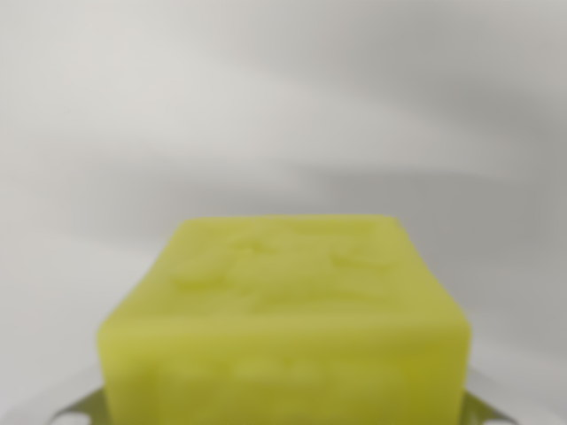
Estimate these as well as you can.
Can you measure the spot at pixel column 260, row 190 to the spot at pixel column 299, row 15?
A) 5.8 inches
B) 4.0 inches
C) 2.7 inches
C
How far from the spot at pixel column 422, row 204 is the spot at pixel column 429, row 85?
A) 14.5 inches
B) 1.9 inches
C) 7.3 inches
D) 3.7 inches
B
Compute the depth of the spot at pixel column 429, row 85 in camera coordinates.
A) 10.4 inches
B) 6.8 inches
C) 15.8 inches
B
Guess how far the spot at pixel column 299, row 15 is from the lens.
A) 6.6 inches
B) 13.5 inches
C) 27.7 inches
A
